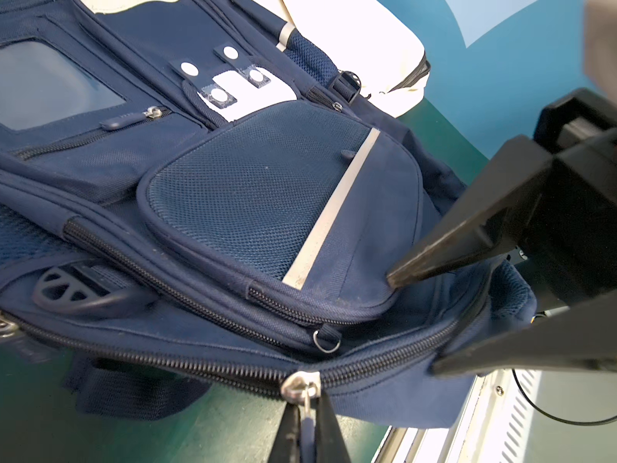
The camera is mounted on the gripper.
Give the 3D distance separating the point at (x=274, y=447) and the point at (x=186, y=313). Measure in m. A rough figure will do. Digits only.
0.07
Can you measure the point at (x=390, y=420) to the point at (x=146, y=46)? Measure in m. A rough figure will do. Digits only.
0.31
Which of the two, the point at (x=265, y=183) or the point at (x=390, y=420), is further from the camera?
point at (x=265, y=183)
How far does the camera sit from the point at (x=189, y=245)? Measure in m. A rough figure will do. Digits only.
0.12
How much is the distance from the point at (x=559, y=164) to the point at (x=265, y=183)? Measure in m. A rough figure will do. Digits only.
0.14
For this image, is the camera closer to the point at (x=186, y=313) or not, when compared with the point at (x=274, y=447)? Answer yes or no.
no
Estimate the camera's range to the point at (x=559, y=164). Measure in m. A rough figure will do. Digits only.
0.10
Checking: how far is the point at (x=146, y=46) from my camera right now? Measure in m. A rough figure will do. Digits only.
0.23
